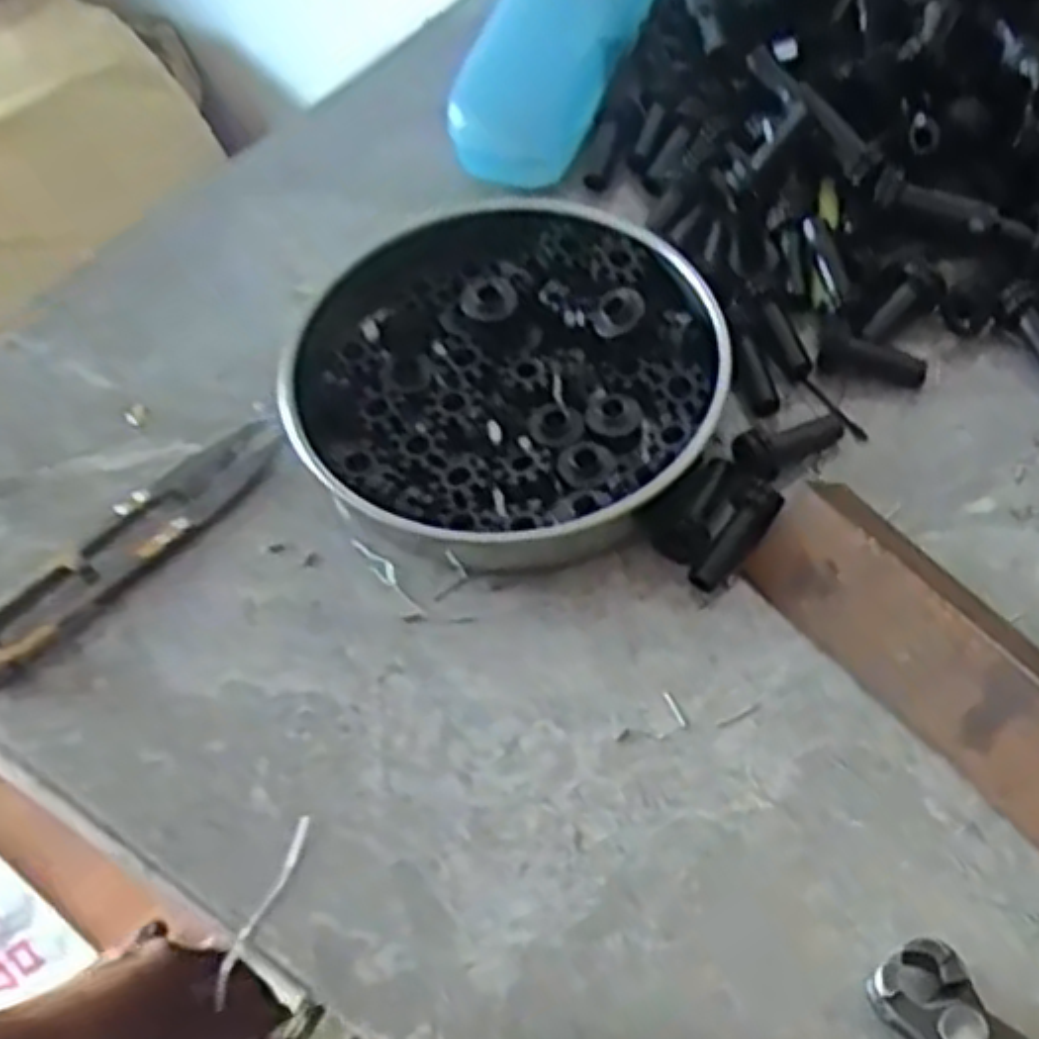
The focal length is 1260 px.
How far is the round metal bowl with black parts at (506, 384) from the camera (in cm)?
40.9
